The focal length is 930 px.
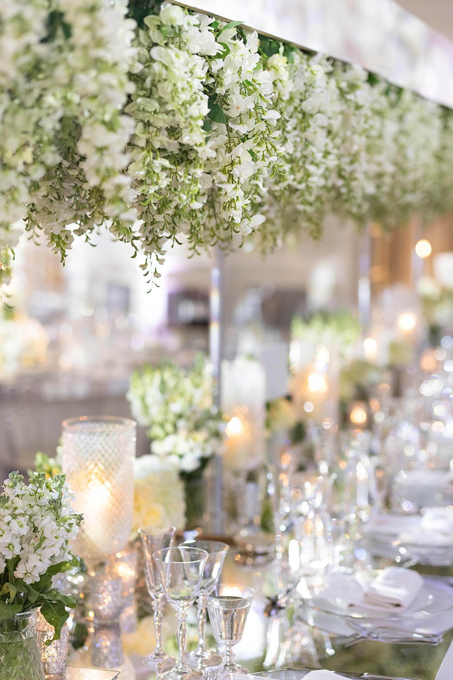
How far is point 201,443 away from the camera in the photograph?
8.30ft

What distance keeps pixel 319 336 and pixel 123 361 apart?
275 centimetres

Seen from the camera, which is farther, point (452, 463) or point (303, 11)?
point (452, 463)

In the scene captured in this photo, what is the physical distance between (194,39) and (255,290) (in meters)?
8.90

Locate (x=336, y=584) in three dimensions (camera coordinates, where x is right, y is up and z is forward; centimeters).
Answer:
(23, -51, 195)

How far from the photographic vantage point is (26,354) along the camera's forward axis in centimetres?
660

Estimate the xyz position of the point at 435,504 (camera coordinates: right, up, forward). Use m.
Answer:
(0.61, -0.48, 2.72)

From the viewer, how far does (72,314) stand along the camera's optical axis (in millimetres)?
8157

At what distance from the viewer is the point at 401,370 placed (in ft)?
16.5

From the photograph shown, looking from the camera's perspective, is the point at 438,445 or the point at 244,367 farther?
the point at 438,445

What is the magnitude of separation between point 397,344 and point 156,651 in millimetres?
3890

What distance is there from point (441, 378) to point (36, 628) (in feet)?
10.3

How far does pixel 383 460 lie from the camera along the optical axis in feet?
9.50

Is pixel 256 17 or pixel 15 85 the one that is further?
pixel 256 17

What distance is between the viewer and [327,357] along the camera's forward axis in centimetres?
372

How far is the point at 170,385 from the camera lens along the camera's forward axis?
8.65 feet

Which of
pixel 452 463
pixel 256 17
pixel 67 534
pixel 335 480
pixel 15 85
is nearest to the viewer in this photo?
pixel 15 85

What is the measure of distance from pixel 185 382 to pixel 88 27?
62.7 inches

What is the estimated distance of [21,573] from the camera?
1404 millimetres

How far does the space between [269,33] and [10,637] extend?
1260 millimetres

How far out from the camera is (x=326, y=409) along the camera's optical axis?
362cm

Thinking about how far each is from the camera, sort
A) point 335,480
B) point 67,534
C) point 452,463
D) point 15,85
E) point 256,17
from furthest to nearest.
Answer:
point 452,463 > point 335,480 > point 256,17 > point 67,534 > point 15,85

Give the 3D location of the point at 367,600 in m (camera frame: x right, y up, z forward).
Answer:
(0.29, -0.53, 1.89)
